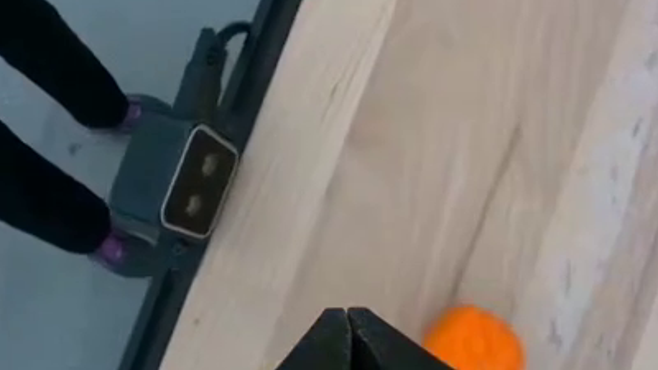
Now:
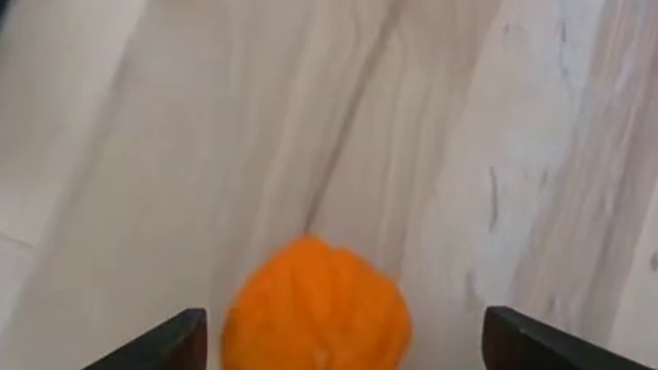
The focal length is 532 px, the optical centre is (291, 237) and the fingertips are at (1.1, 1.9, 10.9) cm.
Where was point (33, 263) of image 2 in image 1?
[282, 307]
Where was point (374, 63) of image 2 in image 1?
[495, 190]
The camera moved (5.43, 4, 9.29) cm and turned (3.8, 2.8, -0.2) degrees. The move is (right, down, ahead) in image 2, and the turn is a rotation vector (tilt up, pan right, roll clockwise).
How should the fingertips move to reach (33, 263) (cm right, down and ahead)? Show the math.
Match in image 1: (282, 307)
Lens distortion: small
Corrected for the turn = (282, 307) rotated by (-3.8, -2.8, 0.2) degrees = (255, 343)
Disparity in x = 255 − 33 = 222 px
Pixels from centre = 255 − 291 = -36 px
Depth = (focal length × move right − pixels from centre × move ahead) / disparity = (532 × 5.43 − (-36) × 9.29) / 222 = (2888.76 − (-334.44)) / 222 = 3223.2 / 222 = 14.5 cm
Right of the camera = (x − centre x) × depth / focal length = (33 − 291) × 14.5 / 532 = -7.0 cm
Down from the camera = (y − centre y) × depth / focal length = (263 − 237) × 14.5 / 532 = 0.7 cm
Offset = (right, down, depth) − fingertips = (-7.0, 0.7, 14.5) − (1.1, 1.9, 10.9) = (-8.1, -1.2, 3.6) cm
Would closing now pinch that exact spot? no
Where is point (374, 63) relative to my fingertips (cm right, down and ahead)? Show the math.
Match in image 1: (495, 190)
Lens distortion: small
Corrected for the turn = (495, 190) rotated by (-3.8, -2.8, 0.2) degrees = (465, 227)
Disparity in y = 227 − 63 = 164 px
Pixels from centre = 227 − 237 = -10 px
Depth = (focal length × move down − pixels from centre × move ahead) / disparity = (532 × 4 − (-10) × 9.29) / 164 = (2128 − (-92.9)) / 164 = 2220.9 / 164 = 13.5 cm
Right of the camera = (x − centre x) × depth / focal length = (374 − 291) × 13.5 / 532 = 2.1 cm
Down from the camera = (y − centre y) × depth / focal length = (63 − 237) × 13.5 / 532 = -4.4 cm
Offset = (right, down, depth) − fingertips = (2.1, -4.4, 13.5) − (1.1, 1.9, 10.9) = (1.0, -6.3, 2.6) cm
Would closing now pinch that exact spot? no
